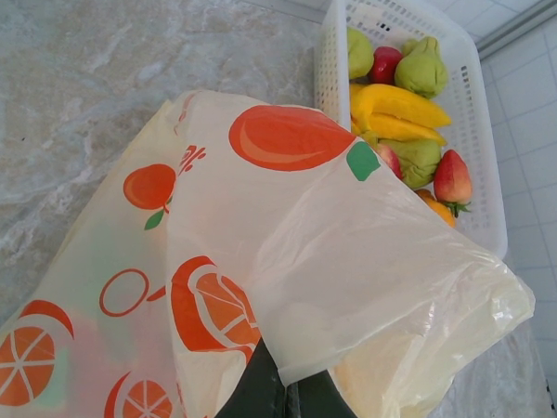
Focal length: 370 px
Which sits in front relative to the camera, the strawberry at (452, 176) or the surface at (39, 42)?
surface at (39, 42)
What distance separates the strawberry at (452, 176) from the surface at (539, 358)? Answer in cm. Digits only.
40.6
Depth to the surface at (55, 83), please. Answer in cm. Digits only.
33.4
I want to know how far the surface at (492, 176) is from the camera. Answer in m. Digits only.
0.478
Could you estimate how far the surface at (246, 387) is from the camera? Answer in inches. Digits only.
2.4
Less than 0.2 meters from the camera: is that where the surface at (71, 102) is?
Nope.
